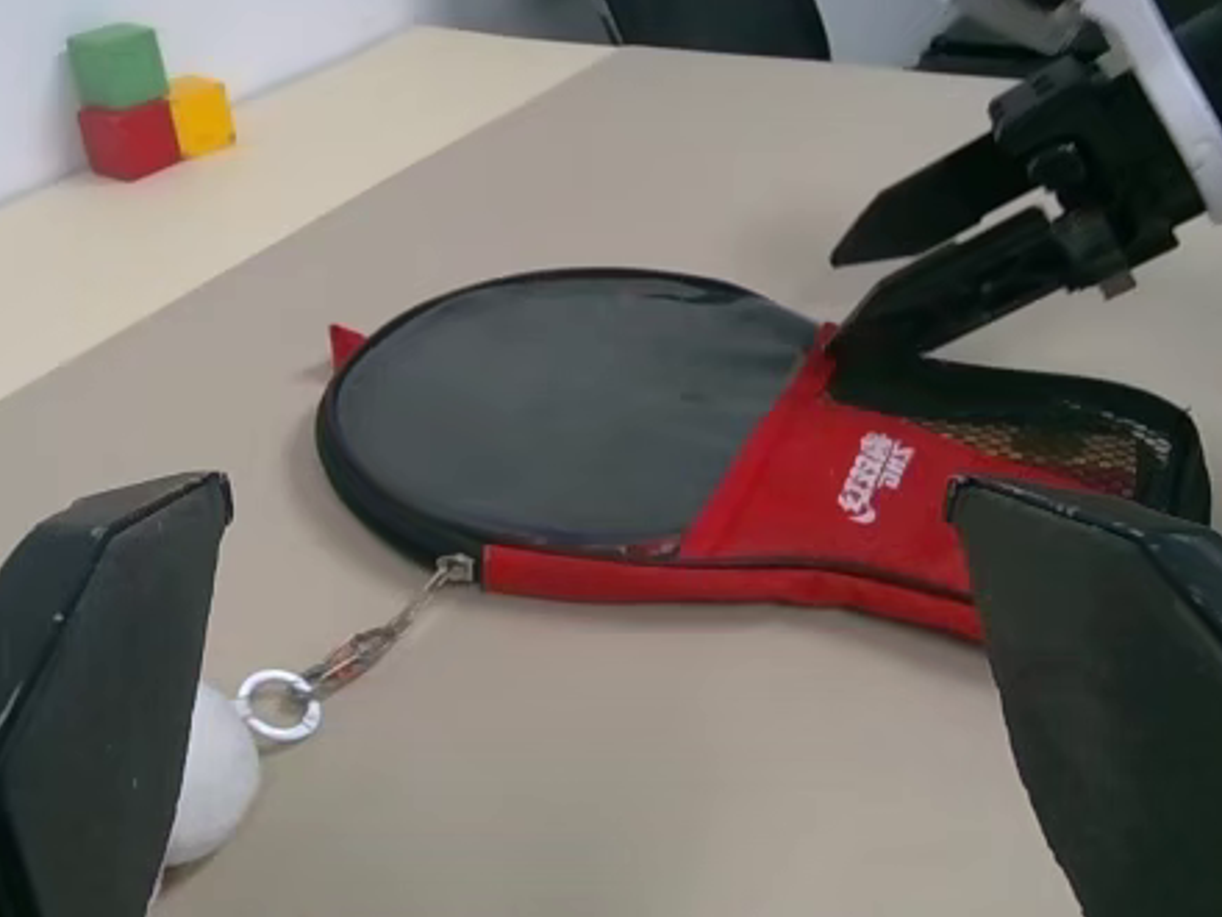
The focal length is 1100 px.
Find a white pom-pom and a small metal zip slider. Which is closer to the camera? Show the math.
White pom-pom: pixel (220, 771), depth ≈ 23.5 cm
Small metal zip slider: pixel (351, 659), depth ≈ 28.3 cm
Depths: 23.5 < 28.3
Closer: white pom-pom
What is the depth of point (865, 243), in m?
0.391
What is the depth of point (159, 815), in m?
0.083
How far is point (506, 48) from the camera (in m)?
0.806
